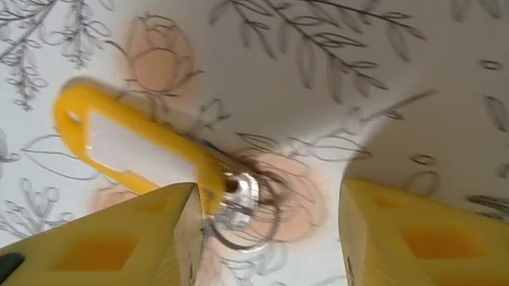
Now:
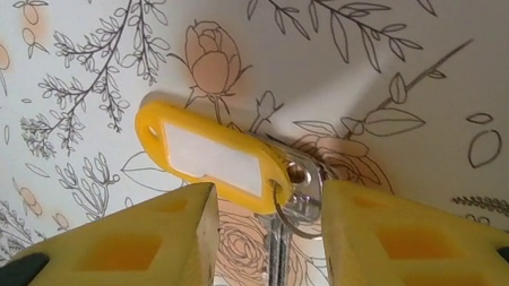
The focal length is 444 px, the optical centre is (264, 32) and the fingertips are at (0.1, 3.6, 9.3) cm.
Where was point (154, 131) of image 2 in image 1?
[76, 117]
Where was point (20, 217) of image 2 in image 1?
out of view
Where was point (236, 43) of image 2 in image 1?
[191, 46]
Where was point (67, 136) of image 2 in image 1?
out of view
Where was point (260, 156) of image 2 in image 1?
[197, 161]
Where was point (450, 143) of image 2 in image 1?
[391, 176]
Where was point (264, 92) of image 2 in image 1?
[211, 99]
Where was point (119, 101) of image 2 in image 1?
[34, 78]
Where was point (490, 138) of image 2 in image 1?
[427, 178]
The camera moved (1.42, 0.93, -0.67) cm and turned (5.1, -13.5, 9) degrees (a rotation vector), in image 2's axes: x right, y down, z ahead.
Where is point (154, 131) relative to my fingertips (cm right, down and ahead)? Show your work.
Match in image 1: (76, 117)
Lens distortion: small
Corrected for the turn = (76, 117) rotated by (-5.1, 13.5, -9) degrees = (205, 171)
Disparity in x = 205 - 154 = 51 px
Pixels from centre = 205 - 264 = -59 px
Depth = (focal length * move right - pixels from centre * move ahead) / disparity = (444 * 1.42 - (-59) * (-0.67)) / 51 = (630.48 - 39.53) / 51 = 590.95 / 51 = 11.6 cm
Right of the camera = (x - centre x) * depth / focal length = (154 - 264) * 11.6 / 444 = -2.9 cm
Down from the camera = (y - centre y) * depth / focal length = (131 - 32) * 11.6 / 444 = 2.6 cm
From the fingertips = (right, down, depth) - fingertips = (-2.9, 2.6, 11.6) - (0.1, 3.6, 9.3) = (-3.0, -1.0, 2.3) cm
Between the fingers? no
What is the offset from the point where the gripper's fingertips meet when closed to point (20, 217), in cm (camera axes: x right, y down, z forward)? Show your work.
Match in image 1: out of view, so can't triangulate
Estimated depth: about 19.2 cm
Right of the camera: about -10.7 cm
Down from the camera: about 8.1 cm
From the fingertips = (right, down, depth) - fingertips = (-10.7, 8.1, 19.2) - (0.1, 3.6, 9.3) = (-10.8, 4.5, 9.9) cm
Between the fingers? no
